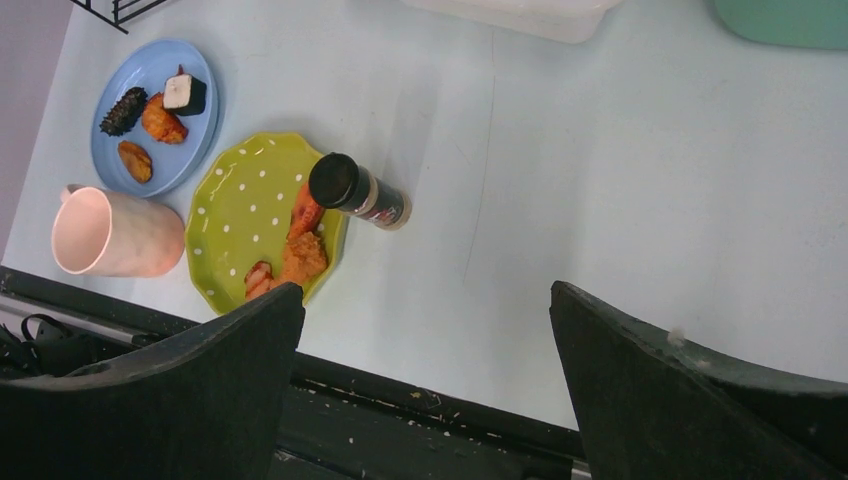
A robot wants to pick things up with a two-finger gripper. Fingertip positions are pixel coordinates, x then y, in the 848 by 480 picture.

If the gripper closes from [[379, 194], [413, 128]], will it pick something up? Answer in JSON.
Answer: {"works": false, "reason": "finger_hits_object"}

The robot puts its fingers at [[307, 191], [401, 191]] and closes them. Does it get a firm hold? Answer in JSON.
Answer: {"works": true}

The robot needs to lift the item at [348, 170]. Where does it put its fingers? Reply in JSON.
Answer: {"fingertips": [[334, 226], [370, 154]]}

